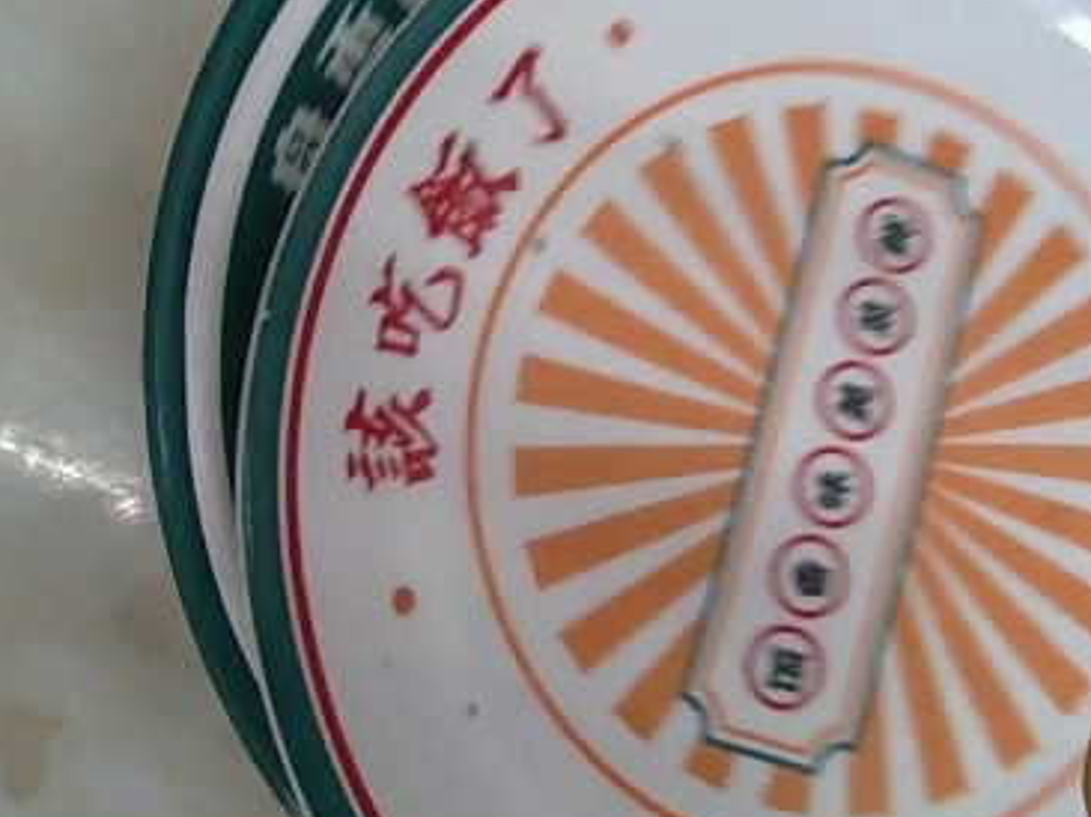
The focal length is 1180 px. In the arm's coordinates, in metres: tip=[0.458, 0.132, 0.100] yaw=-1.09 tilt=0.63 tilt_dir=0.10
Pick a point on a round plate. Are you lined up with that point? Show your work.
Round plate: at (845, 323)
Where the gripper would land if lowered vertically: (399, 629)
Gap right in the image ≈ 0.062 m
Gap up in the image ≈ 0.040 m
Image right, in the arm's axes = (cos(yaw), sin(yaw)) = (cos(-1.09), sin(-1.09)) = (0.462, -0.887)
Image up, in the arm's axes = (-sin(yaw), cos(yaw)) = (0.887, 0.462)
Move = gap right × image right + gap up × image up = 0.062 × (0.462, -0.887) + 0.040 × (0.887, 0.462) = (0.064, -0.037) m
Target = tip + move = (0.458, 0.132) + (0.064, -0.037) = (0.522, 0.095) m
Distance to move = √(0.064² + (-0.037)²) = 0.074 m
Lined up (within 0.02 m)? 0.074 ≥ 0.02, so no
